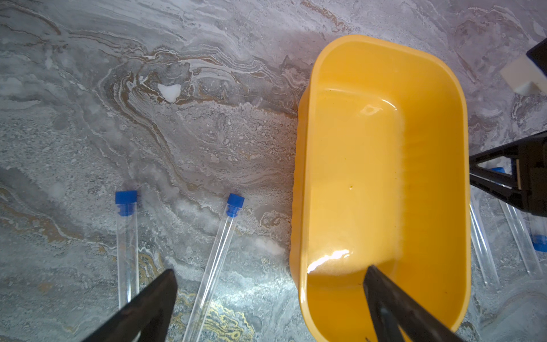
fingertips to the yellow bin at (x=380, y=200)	190 mm.
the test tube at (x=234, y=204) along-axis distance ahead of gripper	88 mm.
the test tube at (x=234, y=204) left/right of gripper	Left.
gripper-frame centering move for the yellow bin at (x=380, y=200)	Right 132 mm, down 49 mm.
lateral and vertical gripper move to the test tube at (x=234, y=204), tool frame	Left 35 mm, down 25 mm.
